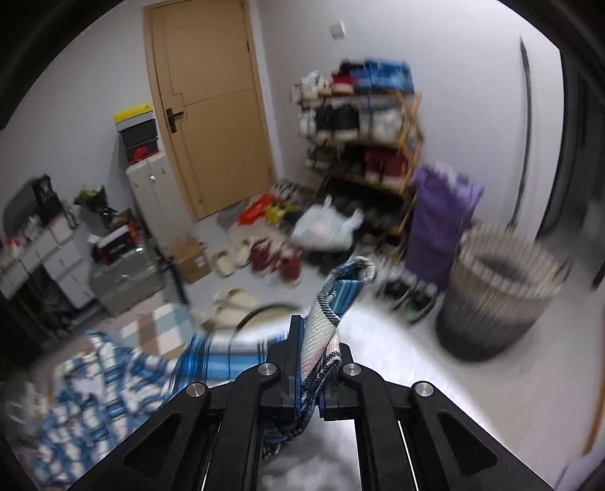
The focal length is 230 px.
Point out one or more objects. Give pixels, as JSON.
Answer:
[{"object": "sleeve cuff", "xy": [340, 287]}]

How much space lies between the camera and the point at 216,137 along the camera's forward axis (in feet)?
5.320

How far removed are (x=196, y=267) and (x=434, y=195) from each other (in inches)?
48.46

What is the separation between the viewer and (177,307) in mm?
523

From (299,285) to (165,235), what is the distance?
0.949 m

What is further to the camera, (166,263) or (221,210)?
(221,210)

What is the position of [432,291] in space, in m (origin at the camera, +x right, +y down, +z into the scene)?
(0.503, 0.126, 0.858)

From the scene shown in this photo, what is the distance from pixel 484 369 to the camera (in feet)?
1.907

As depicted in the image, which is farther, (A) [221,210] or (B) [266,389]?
(A) [221,210]

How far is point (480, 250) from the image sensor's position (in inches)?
25.39

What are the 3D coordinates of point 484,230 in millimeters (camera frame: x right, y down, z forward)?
(587, -101, 615)

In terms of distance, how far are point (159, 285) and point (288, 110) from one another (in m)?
1.602

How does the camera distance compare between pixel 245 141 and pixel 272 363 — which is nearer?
pixel 272 363

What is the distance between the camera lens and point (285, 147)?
1.900 metres

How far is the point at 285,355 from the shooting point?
92 mm

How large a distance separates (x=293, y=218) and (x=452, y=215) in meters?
1.004

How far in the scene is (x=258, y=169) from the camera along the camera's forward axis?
200.2cm

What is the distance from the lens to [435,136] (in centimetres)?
80.2
